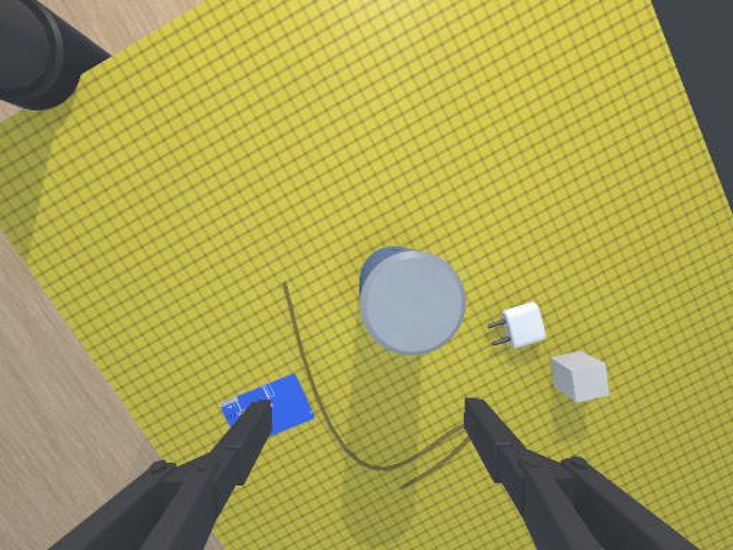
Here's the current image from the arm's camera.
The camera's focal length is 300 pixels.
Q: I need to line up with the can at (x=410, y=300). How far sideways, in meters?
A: 0.026 meters to the right
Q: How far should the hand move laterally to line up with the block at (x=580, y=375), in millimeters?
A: 202 millimeters to the right
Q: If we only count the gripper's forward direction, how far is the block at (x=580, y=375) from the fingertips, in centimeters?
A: 13.9 centimeters
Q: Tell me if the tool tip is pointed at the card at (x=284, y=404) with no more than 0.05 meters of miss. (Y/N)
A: N
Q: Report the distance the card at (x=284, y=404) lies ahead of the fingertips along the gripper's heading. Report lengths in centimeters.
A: 16.5 centimeters
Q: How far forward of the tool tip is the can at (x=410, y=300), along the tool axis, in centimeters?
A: 4.3 centimeters
